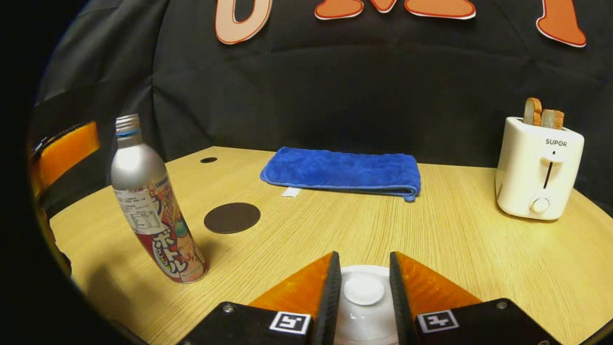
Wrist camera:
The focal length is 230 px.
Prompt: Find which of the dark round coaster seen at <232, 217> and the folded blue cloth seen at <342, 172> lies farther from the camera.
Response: folded blue cloth

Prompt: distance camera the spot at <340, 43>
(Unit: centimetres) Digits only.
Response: 44.8

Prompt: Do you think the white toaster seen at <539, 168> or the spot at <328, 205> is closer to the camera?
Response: white toaster seen at <539, 168>

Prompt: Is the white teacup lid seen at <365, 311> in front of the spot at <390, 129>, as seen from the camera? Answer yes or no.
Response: Yes

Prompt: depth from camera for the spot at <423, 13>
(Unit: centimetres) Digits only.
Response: 32.0

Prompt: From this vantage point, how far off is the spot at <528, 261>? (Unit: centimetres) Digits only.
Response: 15.0

